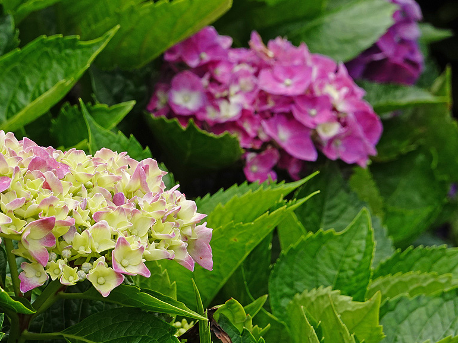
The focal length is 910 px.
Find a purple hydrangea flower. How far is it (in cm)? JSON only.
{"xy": [268, 101], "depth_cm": 62.3}
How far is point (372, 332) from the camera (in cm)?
44.1
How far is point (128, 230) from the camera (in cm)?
35.3
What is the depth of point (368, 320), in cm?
44.1
